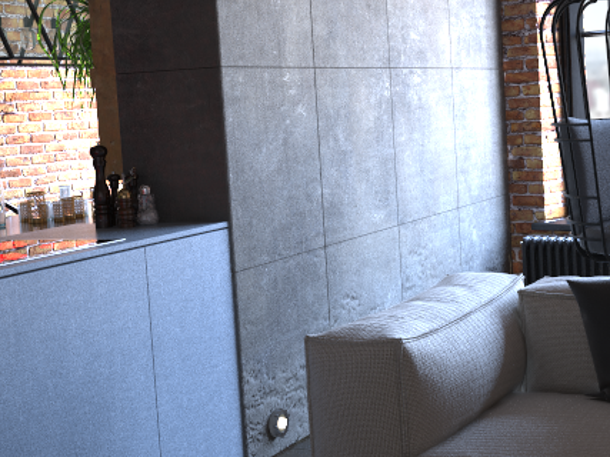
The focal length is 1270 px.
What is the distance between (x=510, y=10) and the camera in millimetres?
6657

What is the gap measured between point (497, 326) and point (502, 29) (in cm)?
356

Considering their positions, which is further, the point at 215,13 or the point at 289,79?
the point at 289,79

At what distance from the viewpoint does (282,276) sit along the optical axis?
14.7 ft

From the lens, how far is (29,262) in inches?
131

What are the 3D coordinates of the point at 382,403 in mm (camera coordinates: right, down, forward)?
(183, 413, 2984)

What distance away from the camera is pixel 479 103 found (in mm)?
6369

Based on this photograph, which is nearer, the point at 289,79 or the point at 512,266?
the point at 289,79

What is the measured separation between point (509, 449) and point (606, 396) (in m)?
0.44

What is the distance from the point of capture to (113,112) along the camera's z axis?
4.50 meters

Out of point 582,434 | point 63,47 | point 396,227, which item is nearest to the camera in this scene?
point 582,434

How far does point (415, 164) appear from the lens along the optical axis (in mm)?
5585

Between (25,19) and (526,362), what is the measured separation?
3.06 meters

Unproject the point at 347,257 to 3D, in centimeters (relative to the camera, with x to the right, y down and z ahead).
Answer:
(17, 11, 495)

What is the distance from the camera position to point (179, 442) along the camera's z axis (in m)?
3.89

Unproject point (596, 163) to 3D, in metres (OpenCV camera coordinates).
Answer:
(1.11, -0.25, 4.75)

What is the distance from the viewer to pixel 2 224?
5797 millimetres

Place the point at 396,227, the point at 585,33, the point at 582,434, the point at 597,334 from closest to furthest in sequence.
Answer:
the point at 582,434, the point at 597,334, the point at 396,227, the point at 585,33

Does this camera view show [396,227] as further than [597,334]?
Yes

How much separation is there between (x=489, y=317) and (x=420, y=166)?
2258 mm

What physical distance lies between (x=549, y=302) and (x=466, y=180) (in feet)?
8.80

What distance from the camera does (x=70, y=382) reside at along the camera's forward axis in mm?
3424

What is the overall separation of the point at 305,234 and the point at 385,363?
169 cm
